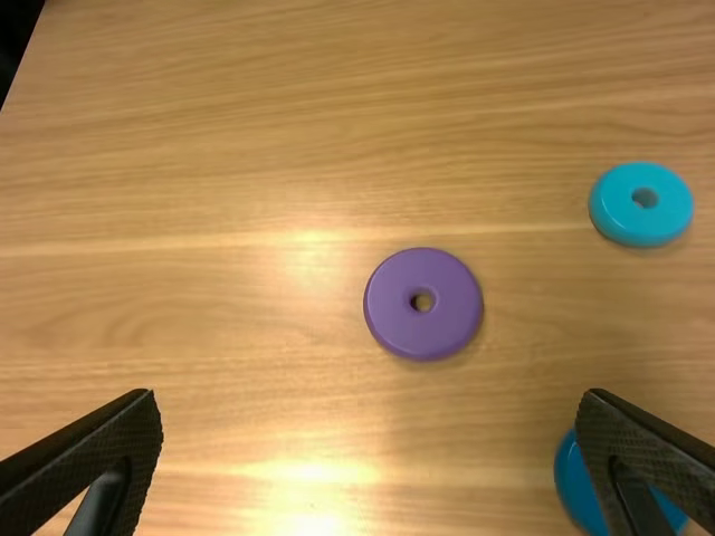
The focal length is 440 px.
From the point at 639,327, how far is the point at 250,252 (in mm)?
272

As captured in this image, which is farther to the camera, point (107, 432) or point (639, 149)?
point (639, 149)

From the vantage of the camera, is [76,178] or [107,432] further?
[76,178]

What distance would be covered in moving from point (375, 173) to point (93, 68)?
1.042 feet

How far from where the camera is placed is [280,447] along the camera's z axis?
10.97 inches

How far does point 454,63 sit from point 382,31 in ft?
0.251

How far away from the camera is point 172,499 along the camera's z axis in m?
0.275

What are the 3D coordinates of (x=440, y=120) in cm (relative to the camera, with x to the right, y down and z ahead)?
(6.5, -11.9, 35.6)

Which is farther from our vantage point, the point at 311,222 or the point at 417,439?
the point at 311,222

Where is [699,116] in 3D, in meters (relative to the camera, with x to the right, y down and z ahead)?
(0.256, -0.113, 0.327)

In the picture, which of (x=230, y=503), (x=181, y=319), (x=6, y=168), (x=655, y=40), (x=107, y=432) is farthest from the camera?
(x=6, y=168)

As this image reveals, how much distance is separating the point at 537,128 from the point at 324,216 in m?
0.180

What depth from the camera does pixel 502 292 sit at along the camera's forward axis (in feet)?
0.976

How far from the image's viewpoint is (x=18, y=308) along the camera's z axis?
0.341 meters

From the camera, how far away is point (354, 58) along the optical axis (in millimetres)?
392

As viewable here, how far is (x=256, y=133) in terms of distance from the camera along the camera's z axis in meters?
0.374

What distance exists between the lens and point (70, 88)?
0.425 metres

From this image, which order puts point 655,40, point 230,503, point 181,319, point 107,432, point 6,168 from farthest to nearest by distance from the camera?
point 6,168
point 655,40
point 181,319
point 230,503
point 107,432

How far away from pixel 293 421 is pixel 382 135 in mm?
229

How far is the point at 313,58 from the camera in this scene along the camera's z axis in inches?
15.66

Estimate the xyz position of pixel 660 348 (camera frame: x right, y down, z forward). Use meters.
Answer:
(0.188, 0.052, 0.271)

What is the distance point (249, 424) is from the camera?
286 millimetres

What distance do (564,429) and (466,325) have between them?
0.277 feet
